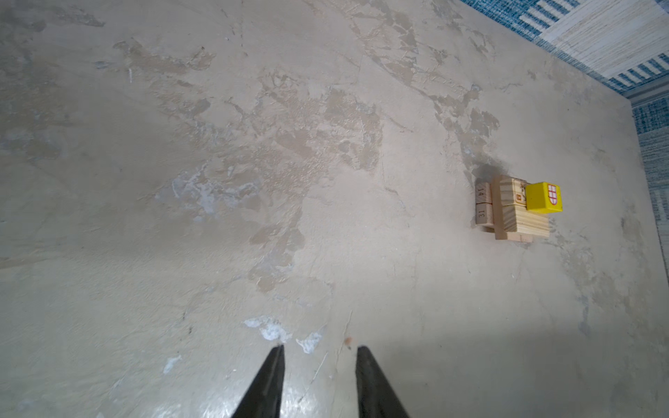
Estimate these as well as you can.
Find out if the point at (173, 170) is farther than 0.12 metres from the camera Yes
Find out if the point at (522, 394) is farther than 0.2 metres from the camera Yes
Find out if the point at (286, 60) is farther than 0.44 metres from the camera No
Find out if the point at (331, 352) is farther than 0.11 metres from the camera Yes
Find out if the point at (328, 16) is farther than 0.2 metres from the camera Yes
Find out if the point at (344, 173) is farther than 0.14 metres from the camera Yes
